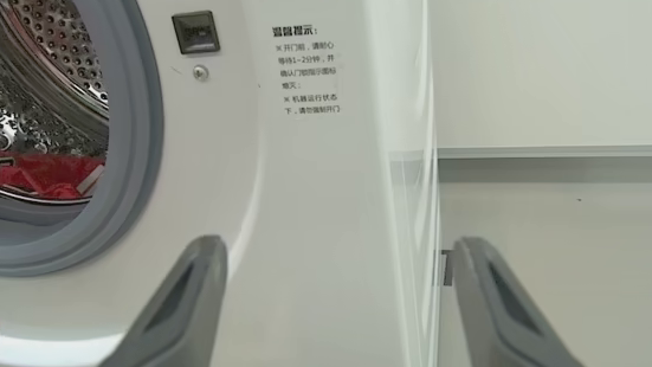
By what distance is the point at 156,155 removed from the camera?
1.088 ft

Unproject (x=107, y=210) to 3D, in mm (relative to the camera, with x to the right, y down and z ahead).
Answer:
(-135, 16, 355)

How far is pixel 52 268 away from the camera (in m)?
0.393

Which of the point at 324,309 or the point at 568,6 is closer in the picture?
the point at 324,309

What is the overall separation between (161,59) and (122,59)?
0.065ft

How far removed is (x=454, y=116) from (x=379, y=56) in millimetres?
662

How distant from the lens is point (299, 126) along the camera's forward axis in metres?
0.285

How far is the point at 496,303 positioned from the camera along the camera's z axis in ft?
0.281

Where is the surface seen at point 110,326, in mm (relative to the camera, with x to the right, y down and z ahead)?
(-158, 104, 418)

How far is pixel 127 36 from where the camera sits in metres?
0.291

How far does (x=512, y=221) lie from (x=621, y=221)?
5.92 inches

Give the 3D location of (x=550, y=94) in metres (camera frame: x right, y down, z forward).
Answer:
(0.324, -0.130, 0.852)

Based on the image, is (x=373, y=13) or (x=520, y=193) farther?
(x=520, y=193)

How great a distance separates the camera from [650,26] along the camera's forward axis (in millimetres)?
770

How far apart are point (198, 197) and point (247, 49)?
100 mm

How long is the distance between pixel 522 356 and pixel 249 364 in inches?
13.19

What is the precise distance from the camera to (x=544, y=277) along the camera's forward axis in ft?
2.501

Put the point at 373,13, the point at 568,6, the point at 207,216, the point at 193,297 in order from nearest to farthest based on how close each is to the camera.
the point at 193,297, the point at 373,13, the point at 207,216, the point at 568,6

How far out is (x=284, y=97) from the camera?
10.93 inches

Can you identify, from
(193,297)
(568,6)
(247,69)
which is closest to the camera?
(193,297)

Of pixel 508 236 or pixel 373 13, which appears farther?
pixel 508 236

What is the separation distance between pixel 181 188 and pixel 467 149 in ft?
2.191

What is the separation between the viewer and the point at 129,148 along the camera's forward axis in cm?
32.7
